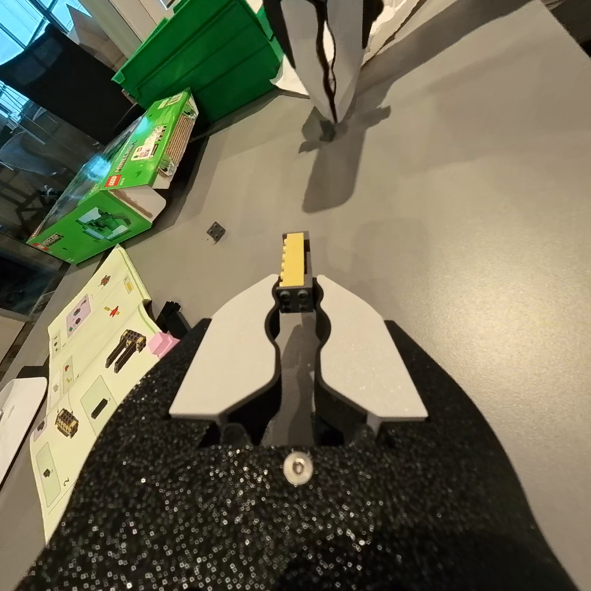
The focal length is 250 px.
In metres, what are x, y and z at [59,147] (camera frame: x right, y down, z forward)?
(-2.824, -1.764, 2.964)

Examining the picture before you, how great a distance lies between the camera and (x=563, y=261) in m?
0.12

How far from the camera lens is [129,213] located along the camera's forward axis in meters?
0.36

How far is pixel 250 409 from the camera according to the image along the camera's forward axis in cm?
6.8

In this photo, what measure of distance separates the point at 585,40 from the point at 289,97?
293mm

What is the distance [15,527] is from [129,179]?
378 mm

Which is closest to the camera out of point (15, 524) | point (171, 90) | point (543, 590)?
point (543, 590)

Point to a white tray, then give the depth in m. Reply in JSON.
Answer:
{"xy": [15, 413], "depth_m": 0.326}

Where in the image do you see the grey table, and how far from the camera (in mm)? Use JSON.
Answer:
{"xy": [448, 224], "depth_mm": 153}

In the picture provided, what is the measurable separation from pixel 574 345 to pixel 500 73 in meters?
0.21

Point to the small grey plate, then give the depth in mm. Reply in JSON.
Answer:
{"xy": [216, 231], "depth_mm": 269}

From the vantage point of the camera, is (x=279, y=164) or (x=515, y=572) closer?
(x=515, y=572)

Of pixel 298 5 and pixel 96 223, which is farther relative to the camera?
pixel 96 223

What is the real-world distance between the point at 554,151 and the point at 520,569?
19.6 cm

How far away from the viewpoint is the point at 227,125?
1.386ft

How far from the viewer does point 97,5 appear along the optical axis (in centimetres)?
272.4

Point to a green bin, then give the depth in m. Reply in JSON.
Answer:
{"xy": [204, 54], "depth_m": 0.359}

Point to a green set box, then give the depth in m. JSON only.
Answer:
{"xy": [128, 179], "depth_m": 0.322}

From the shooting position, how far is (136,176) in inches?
12.61

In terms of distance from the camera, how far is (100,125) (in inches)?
39.62

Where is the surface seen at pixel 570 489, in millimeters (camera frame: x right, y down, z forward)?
(97, 69, 88)

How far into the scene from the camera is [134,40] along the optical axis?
298.3 centimetres

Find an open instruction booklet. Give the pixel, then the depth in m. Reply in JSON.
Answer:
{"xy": [90, 346], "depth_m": 0.310}
